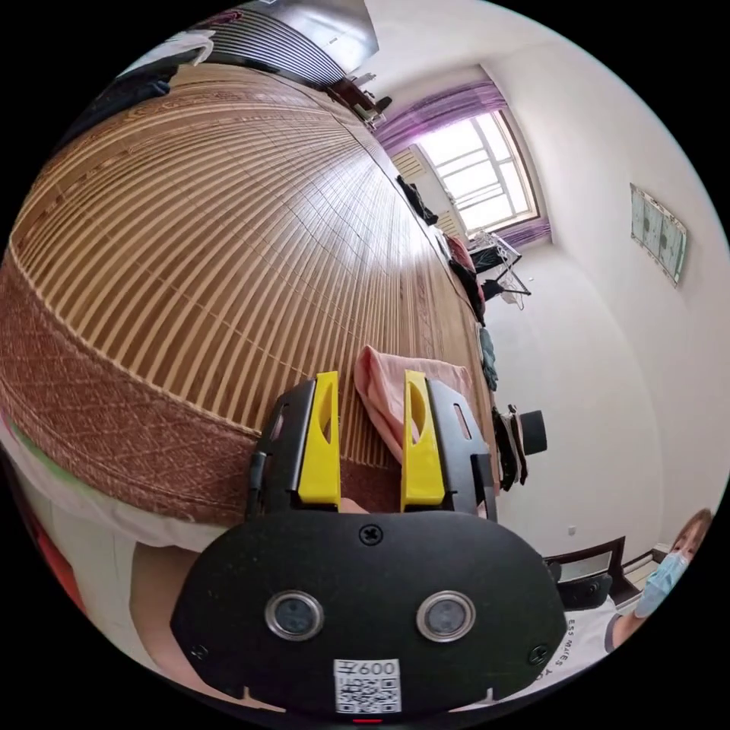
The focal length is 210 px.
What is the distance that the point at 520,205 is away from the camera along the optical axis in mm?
3289

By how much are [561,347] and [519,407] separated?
4.508 feet

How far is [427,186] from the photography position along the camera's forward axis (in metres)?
3.33

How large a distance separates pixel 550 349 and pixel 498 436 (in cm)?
299.6

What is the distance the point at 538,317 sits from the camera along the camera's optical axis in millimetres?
3281

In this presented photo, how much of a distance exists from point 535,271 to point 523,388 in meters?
2.78

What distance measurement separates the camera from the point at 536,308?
11.050 feet

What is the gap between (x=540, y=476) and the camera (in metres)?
2.37

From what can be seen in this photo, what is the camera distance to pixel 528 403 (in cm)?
291.1

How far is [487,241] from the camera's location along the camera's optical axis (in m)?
3.41

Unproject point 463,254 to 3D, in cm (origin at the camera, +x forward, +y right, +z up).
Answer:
(170.6, 85.8, 108.3)

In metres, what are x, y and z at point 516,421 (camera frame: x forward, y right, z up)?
(1.152, 0.925, -0.316)

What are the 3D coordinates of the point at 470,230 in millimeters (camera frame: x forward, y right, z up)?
(3963, 2270, 3203)

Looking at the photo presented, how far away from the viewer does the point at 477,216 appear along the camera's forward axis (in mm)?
3737

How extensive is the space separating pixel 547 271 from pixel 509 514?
4822 mm

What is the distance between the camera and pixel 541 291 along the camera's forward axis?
3.40 meters
